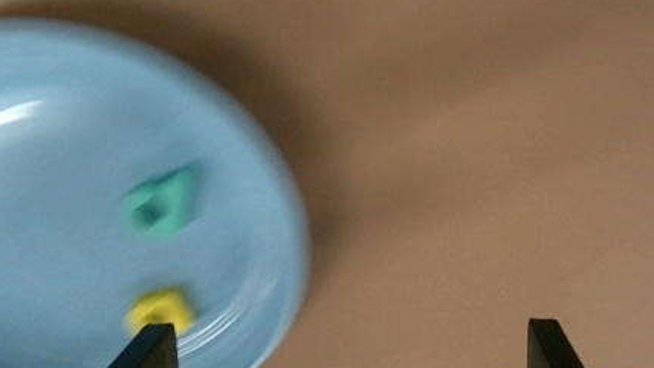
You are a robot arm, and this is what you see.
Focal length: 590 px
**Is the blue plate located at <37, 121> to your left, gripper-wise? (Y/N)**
Y

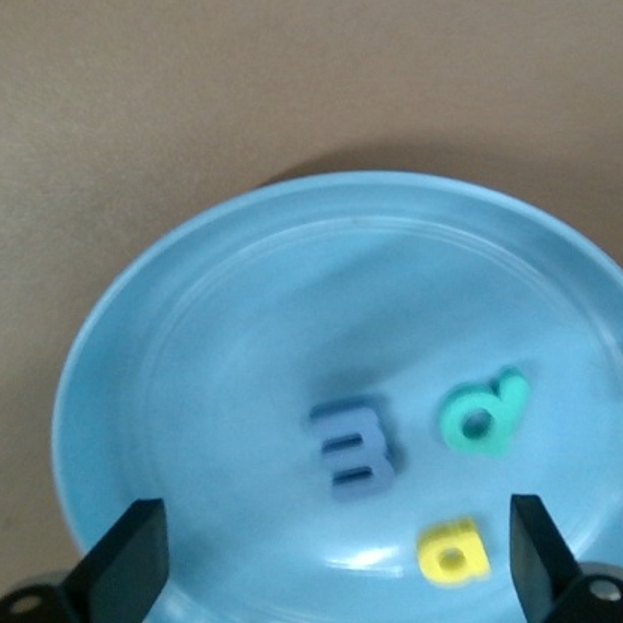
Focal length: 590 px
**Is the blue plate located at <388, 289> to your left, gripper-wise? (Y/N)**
N

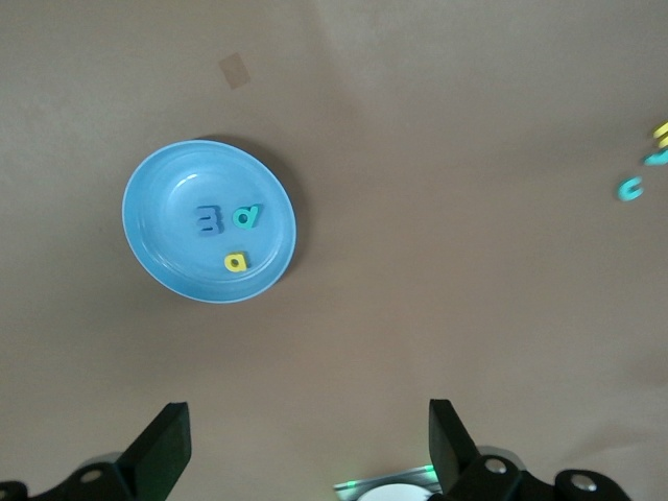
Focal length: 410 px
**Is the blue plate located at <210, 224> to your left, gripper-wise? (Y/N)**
Y

